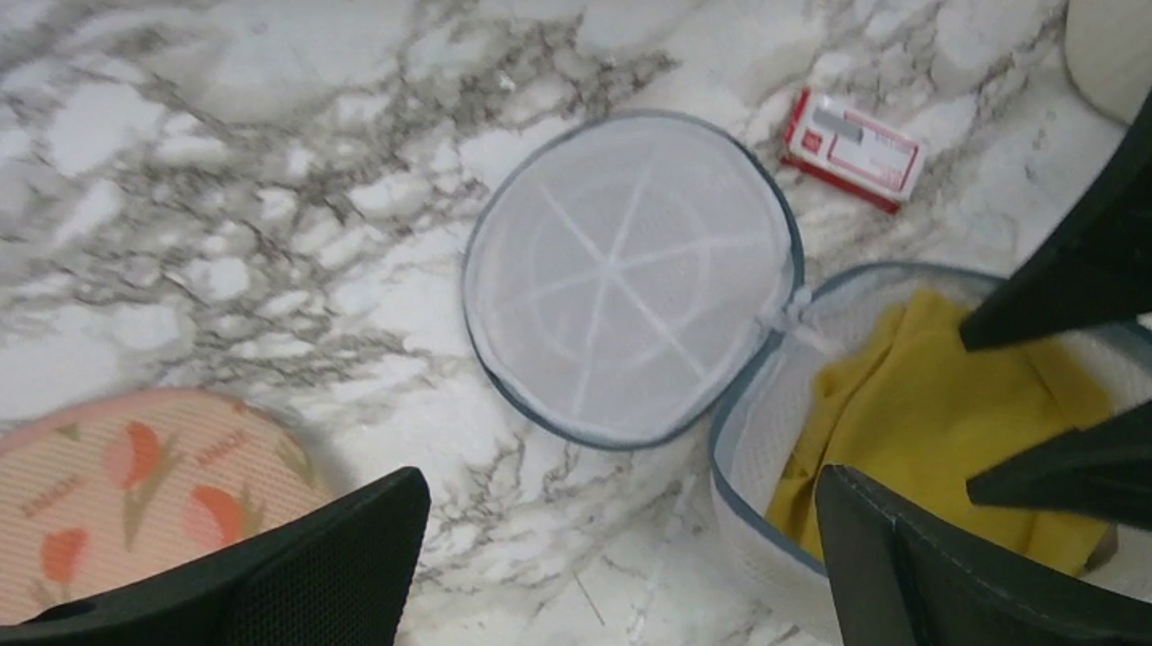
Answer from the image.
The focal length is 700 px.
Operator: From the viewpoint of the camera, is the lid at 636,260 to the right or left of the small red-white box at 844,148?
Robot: Left.
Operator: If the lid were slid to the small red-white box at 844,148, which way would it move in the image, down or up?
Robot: Up.
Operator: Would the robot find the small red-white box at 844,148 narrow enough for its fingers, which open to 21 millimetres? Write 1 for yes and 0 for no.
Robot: 0
